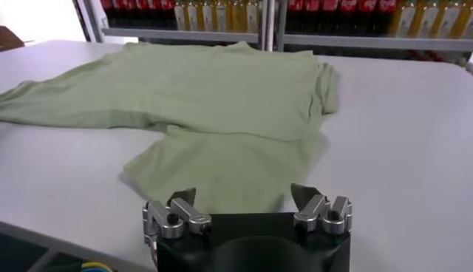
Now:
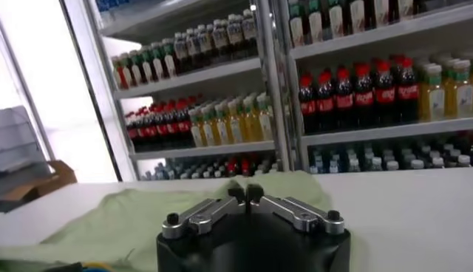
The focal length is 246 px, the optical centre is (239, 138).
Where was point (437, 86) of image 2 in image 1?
[412, 4]
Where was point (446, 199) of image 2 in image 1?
[386, 75]
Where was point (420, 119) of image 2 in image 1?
[388, 34]
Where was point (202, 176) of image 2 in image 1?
hidden
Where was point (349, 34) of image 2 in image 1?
out of view
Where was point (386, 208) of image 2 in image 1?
[346, 76]
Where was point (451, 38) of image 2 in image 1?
out of view
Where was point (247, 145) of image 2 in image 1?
[231, 36]
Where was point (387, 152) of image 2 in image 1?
hidden
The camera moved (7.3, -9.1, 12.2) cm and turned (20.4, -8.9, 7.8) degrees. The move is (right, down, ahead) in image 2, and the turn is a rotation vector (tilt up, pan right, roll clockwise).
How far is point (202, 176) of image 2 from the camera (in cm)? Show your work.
Same point in image 1: hidden, so can't triangulate
Estimated depth ≈ 131.6 cm
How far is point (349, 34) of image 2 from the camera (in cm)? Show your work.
Same point in image 1: out of view, so can't triangulate
Estimated depth ≈ 92.4 cm
